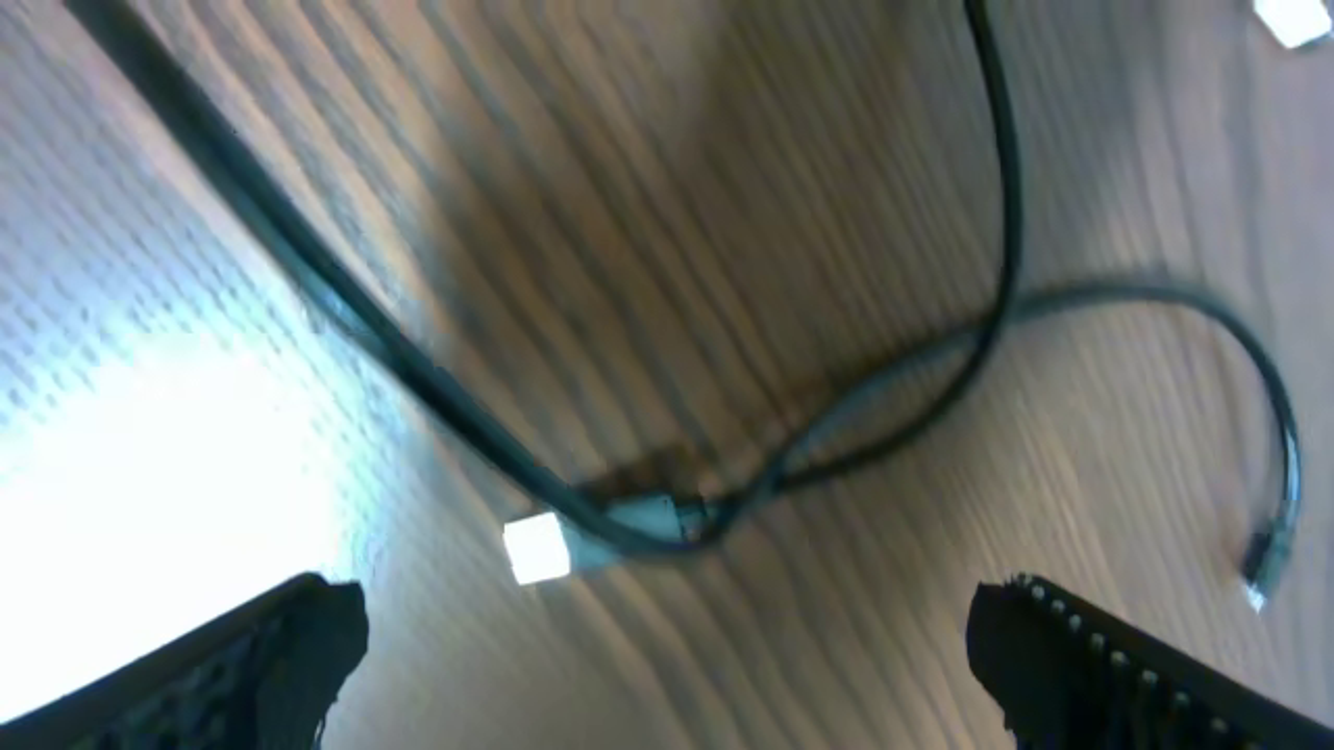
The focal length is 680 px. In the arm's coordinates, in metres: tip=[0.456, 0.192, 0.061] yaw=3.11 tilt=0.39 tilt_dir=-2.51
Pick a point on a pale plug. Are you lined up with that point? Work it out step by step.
Pale plug: pixel (538, 546)
Where the gripper would land: (578, 459)
Gap right in the image: about -0.009 m
Gap up in the image: about -0.021 m
Image right, in the arm's axes = (cos(yaw), sin(yaw)) = (cos(3.11), sin(3.11)) = (-1.000, 0.032)
Image up, in the arm's axes = (-sin(yaw), cos(yaw)) = (-0.032, -1.000)
Move = gap right * image right + gap up * image up = -0.009 * (-1.000, 0.032) + (-0.021) * (-0.032, -1.000) = (0.010, 0.021) m
New position = tip + move = (0.456, 0.192) + (0.010, 0.021) = (0.466, 0.213) m
Distance to move = sqrt(0.010^2 + 0.021^2) = 0.023 m
Lined up (within 0.02 m)? 0.023 >= 0.02, so no
